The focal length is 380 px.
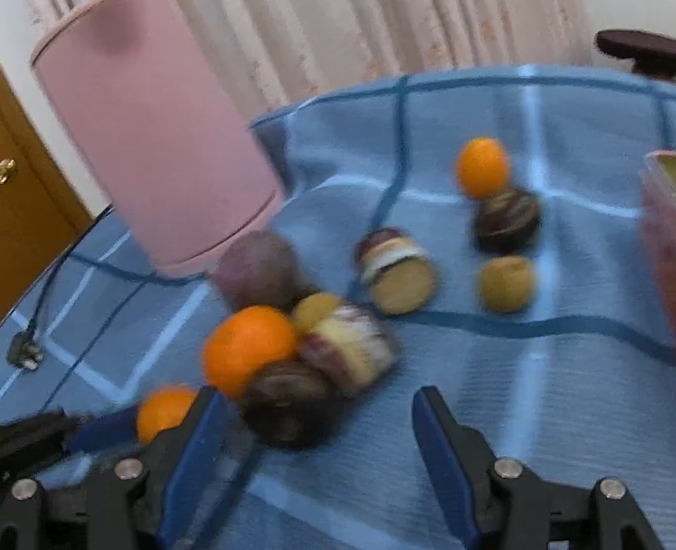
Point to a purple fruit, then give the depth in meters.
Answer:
(256, 268), 0.190 meters

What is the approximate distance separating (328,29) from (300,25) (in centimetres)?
8.7

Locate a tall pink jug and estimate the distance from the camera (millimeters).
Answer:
(154,134), 227 millimeters

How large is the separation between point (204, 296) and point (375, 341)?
14.4 cm

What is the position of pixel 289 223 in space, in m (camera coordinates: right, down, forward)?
(-0.037, -0.039, 0.283)

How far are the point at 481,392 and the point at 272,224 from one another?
20.6 centimetres

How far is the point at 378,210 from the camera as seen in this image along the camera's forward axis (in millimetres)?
243

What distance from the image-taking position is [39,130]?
2.375 feet

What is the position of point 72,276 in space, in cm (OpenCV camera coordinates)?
(-30.1, -0.3, 35.7)

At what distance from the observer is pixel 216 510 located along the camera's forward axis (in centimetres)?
13.1

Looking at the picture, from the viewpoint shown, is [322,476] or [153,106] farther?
[153,106]

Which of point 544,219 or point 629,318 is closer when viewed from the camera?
point 629,318

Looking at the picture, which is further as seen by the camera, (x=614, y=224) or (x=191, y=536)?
(x=614, y=224)

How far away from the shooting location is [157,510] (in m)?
0.059

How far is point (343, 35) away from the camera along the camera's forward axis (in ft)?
3.265

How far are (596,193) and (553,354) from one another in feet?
0.450

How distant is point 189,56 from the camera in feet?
0.746

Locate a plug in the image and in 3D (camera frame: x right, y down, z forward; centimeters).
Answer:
[24,352], at (-30.6, 7.1, 27.2)

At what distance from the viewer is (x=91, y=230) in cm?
42.1

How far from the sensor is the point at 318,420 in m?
0.136
